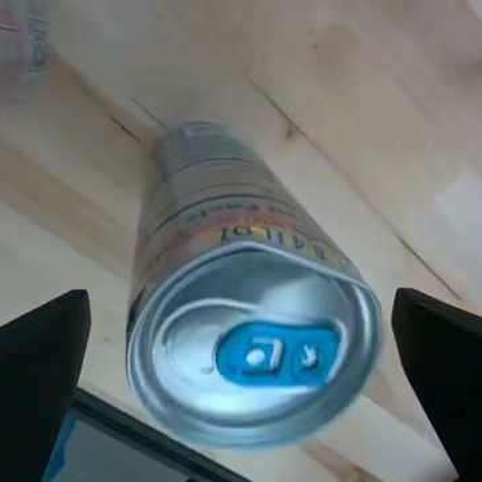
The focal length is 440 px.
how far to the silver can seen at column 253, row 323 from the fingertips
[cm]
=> 1.0 centimeters.
